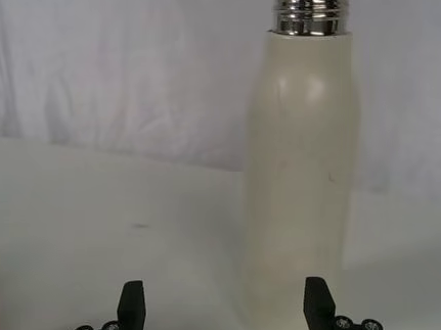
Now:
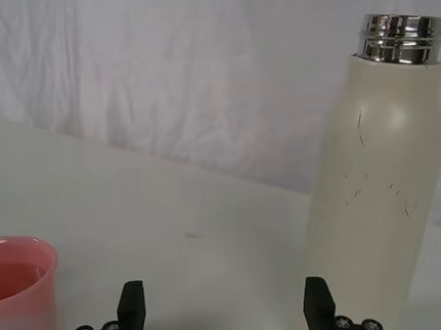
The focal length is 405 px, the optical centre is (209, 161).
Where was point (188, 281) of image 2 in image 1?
[137, 271]
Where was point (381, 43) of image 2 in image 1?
[293, 17]
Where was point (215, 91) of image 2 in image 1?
[154, 80]
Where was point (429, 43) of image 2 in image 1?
[336, 14]
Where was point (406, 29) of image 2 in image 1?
[314, 1]
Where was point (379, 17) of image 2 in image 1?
out of view
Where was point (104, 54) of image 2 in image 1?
[36, 50]
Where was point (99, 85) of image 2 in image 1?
[34, 82]
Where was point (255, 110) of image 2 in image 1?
[195, 96]
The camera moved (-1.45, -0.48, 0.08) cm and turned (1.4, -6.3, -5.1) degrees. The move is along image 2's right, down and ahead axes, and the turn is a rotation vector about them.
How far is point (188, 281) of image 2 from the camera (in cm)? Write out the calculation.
Same point in image 1: (137, 271)
Lens distortion: small
Corrected for the turn = (137, 271) rotated by (-1.4, 6.3, 5.1) degrees = (172, 275)
Shift in x = 172 - 188 = -16 px
Pixels from centre = 172 - 209 = -37 px
Depth = (focal length · move right - pixels from centre · move ahead) / shift = (405 · (-1.45) - (-37) · 0.08) / (-16) = (-587.25 - (-2.96)) / (-16) = -584.29 / (-16) = 36.5 cm
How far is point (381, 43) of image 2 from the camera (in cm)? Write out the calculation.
Same point in image 1: (293, 17)
Lens distortion: small
Corrected for the turn = (293, 17) rotated by (-1.4, 6.3, 5.1) degrees = (352, 34)
Shift in x = 352 - 381 = -29 px
Pixels from centre = 352 - 209 = 143 px
Depth = (focal length · move right - pixels from centre · move ahead) / shift = (405 · (-1.45) - 143 · 0.08) / (-29) = (-587.25 - 11.44) / (-29) = -598.69 / (-29) = 20.6 cm
